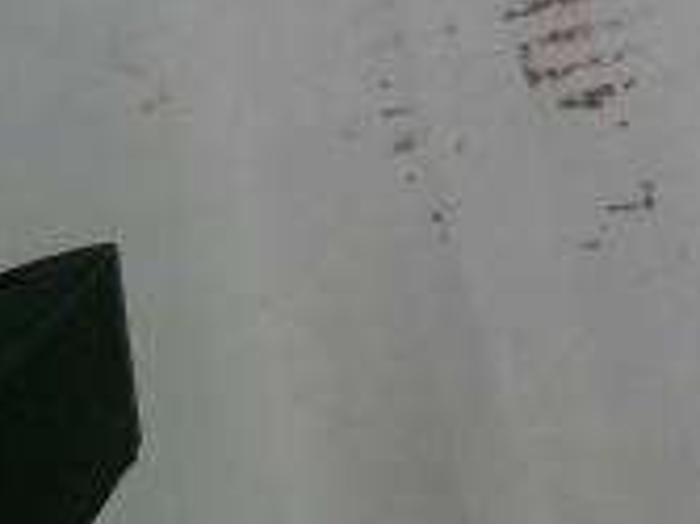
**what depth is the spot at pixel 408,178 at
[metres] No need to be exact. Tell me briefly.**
0.24 metres from the camera.

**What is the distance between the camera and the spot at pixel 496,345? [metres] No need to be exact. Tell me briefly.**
Roughly 0.23 metres.

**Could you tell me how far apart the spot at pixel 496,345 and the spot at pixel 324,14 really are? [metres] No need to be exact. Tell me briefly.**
Around 0.11 metres, point to point.

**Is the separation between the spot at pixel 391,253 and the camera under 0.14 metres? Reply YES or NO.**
NO

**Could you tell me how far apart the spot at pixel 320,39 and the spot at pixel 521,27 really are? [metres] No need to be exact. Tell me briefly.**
0.06 metres

